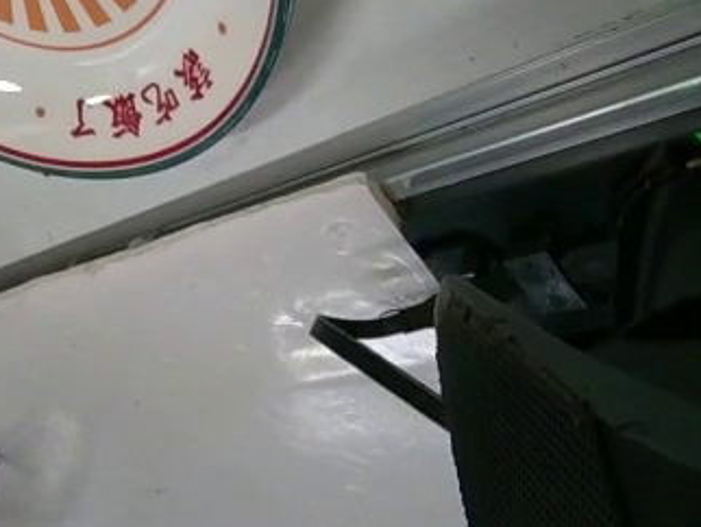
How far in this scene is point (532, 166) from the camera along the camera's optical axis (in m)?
0.276

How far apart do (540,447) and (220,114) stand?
7.21 inches

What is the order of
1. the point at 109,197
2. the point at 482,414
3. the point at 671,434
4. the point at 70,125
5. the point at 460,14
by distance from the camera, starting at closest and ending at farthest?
the point at 671,434 → the point at 482,414 → the point at 460,14 → the point at 70,125 → the point at 109,197

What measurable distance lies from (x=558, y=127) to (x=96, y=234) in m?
0.207

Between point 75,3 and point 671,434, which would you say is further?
point 75,3

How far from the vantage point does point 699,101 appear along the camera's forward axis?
24.7 cm

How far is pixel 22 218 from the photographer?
379 mm

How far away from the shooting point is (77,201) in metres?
0.358

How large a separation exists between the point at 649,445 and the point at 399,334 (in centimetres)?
25.5

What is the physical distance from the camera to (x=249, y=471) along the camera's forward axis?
0.481 m

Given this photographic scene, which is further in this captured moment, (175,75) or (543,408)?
(175,75)

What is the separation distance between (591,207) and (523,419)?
0.184m

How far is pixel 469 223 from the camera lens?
301 millimetres

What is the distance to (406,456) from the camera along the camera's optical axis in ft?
1.372

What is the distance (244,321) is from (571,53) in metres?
0.189

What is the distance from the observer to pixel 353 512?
0.480 meters

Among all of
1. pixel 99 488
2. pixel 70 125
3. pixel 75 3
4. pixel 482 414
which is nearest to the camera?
pixel 482 414

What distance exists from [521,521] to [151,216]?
266 mm

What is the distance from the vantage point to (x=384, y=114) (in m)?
0.279

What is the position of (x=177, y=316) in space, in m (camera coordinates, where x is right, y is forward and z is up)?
(-0.080, 0.390, -0.025)

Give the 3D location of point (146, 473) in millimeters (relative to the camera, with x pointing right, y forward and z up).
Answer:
(-127, 528, -130)

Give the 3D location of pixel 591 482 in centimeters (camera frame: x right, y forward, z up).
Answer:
(2.4, 9.0, -2.2)

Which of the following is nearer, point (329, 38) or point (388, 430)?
point (329, 38)
